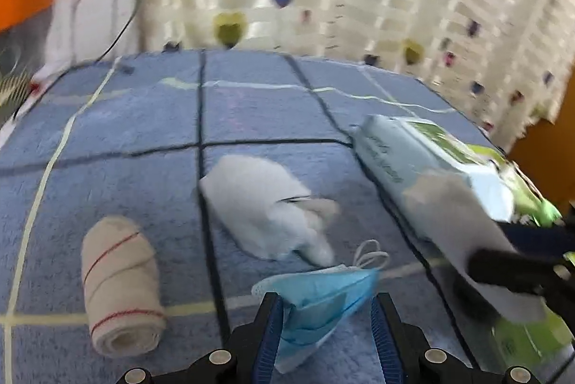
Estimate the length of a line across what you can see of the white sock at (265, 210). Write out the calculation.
True size ≈ 10.7 cm
Edges: (208, 171), (335, 257)
Apparent size = sqrt((335 - 208)^2 + (257 - 171)^2) = 153 px
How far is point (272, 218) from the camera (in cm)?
16.5
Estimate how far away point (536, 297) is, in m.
0.114
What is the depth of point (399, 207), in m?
0.266
